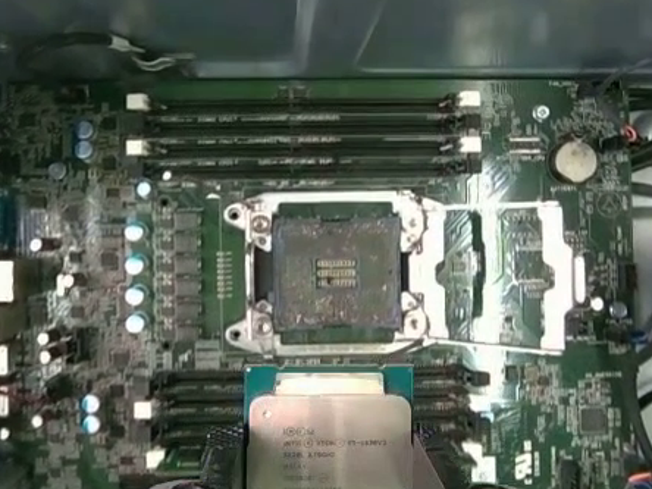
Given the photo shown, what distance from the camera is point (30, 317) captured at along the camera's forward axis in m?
0.26

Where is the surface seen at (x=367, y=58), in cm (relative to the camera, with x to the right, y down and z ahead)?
(1.8, -7.9, 24.5)

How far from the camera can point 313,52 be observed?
235mm

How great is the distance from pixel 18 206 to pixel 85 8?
0.12 meters

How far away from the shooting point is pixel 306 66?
0.838 feet

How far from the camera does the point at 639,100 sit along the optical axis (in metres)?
0.30

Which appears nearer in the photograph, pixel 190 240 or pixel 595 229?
pixel 190 240

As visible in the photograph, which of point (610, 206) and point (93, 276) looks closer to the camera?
point (93, 276)

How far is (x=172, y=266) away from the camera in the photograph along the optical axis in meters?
0.27

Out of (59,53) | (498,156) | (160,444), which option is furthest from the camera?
(498,156)

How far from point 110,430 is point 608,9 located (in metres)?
0.27

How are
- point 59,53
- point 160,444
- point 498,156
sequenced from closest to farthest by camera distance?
point 59,53, point 160,444, point 498,156

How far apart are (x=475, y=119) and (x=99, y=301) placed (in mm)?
189

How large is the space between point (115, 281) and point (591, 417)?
0.23 meters

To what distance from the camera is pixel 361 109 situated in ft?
0.89

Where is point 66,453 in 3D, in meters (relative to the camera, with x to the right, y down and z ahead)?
(-0.119, 0.096, 0.265)

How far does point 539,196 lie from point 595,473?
134mm

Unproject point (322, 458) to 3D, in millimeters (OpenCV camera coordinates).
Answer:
(-1, 56, 154)

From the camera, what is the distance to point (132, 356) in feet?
0.87

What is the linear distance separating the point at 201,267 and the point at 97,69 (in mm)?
100

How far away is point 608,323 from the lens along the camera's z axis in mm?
285

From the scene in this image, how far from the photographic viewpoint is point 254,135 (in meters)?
0.27
